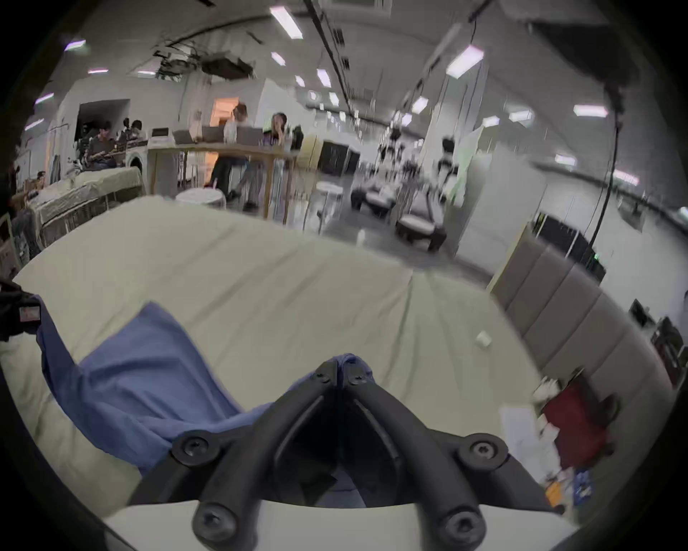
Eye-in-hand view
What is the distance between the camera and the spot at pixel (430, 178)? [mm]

The camera sees the spot at pixel (430, 178) at a depth of 2180 mm.

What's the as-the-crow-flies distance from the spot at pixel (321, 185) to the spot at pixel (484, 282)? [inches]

Measured in 3D, the distance from the spot at pixel (321, 185) to the spot at pixel (484, 282) is 96.1 in.

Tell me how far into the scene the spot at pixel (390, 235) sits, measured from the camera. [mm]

The spot at pixel (390, 235) has a depth from the camera of 2772 mm.

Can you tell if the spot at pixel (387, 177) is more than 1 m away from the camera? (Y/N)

Y

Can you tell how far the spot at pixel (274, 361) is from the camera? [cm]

The range from the camera to the spot at pixel (274, 361) is 31.6 cm.

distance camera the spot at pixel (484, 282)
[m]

The spot at pixel (484, 282) has a depth from the camera of 2.363 m.

